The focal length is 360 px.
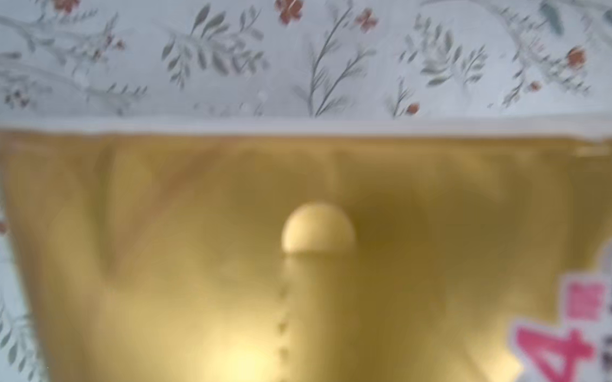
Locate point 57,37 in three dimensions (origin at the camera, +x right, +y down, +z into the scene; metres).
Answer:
(-0.138, -0.080, 0.237)

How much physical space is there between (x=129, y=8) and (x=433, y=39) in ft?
0.572

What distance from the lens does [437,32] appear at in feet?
0.706

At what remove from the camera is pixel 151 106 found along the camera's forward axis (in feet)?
0.746

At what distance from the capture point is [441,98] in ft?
0.693

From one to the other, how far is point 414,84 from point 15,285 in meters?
0.252

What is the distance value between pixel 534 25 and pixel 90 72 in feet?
0.846

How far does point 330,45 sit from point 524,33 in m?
0.114

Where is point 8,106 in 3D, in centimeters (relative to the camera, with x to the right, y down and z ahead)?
(-16.6, -4.3, 23.6)

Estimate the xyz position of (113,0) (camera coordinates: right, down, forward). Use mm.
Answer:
(-107, -99, 236)

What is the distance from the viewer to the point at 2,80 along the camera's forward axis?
238 millimetres

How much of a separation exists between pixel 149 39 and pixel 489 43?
196 millimetres

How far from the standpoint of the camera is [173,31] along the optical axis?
230mm

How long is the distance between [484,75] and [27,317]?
0.962 feet

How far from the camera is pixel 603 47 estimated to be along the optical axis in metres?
0.204

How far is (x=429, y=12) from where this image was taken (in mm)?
217

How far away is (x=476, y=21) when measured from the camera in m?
0.213

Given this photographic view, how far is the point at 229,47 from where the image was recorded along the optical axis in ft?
0.743
